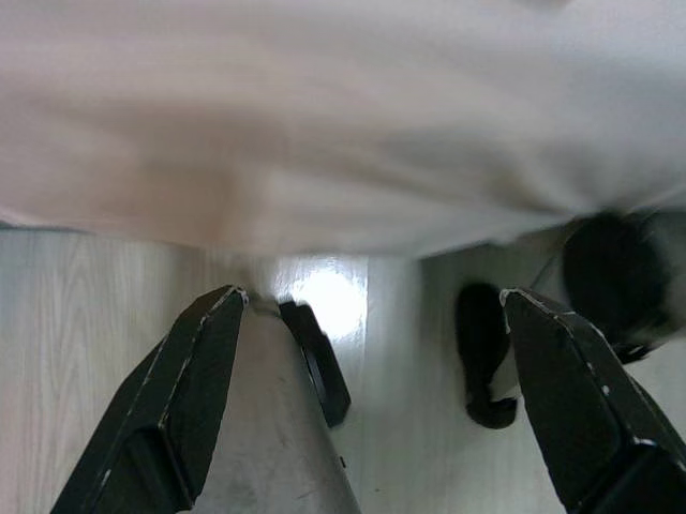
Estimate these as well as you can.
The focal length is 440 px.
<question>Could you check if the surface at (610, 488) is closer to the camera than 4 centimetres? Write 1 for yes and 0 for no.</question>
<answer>0</answer>
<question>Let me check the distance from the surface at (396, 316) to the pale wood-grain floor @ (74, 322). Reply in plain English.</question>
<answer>They're about 39.0 centimetres apart.</answer>
